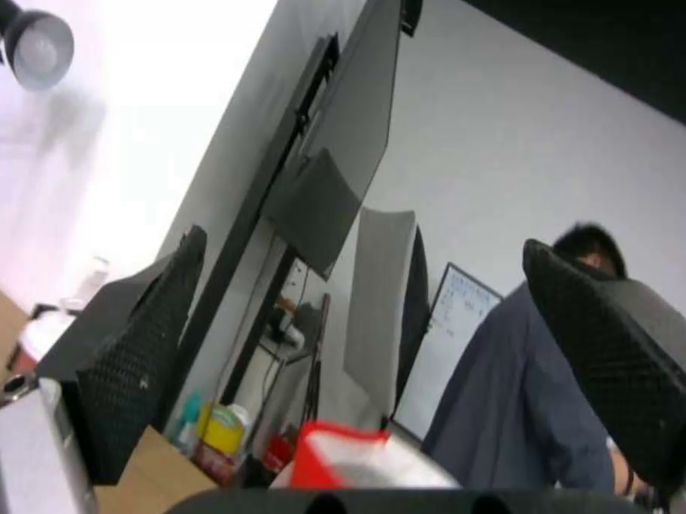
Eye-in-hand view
So is the spot at <444, 195> further from the camera than 5 m, would you say? Return JSON. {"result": false}
So is the spot at <159, 464> further from the camera than 0.36 m, would you say? Return JSON. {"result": true}
So is the spot at <80, 360> further from the camera than 0.1 m, would you say? Return JSON. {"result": false}
So is the spot at <279, 249> further from the camera than 0.7 m, would you say? Return JSON. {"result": true}
So is the spot at <318, 46> further from the camera than 1.8 m, would you say? Return JSON. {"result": false}
